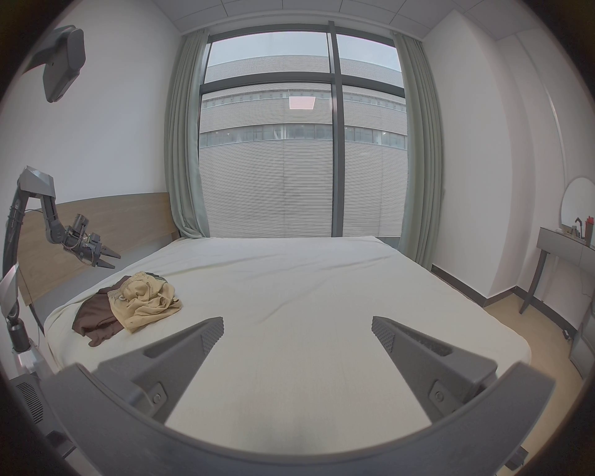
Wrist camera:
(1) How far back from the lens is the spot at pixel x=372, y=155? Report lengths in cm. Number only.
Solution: 136.0
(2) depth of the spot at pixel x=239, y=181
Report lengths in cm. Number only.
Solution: 146.6
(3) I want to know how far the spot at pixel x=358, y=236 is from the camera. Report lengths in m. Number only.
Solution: 1.536
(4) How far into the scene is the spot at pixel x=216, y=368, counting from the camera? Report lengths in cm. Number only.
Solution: 30.5
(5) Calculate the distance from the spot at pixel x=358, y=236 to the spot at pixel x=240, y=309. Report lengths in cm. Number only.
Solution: 131.9
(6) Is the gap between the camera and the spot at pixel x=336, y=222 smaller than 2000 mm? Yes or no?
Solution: Yes
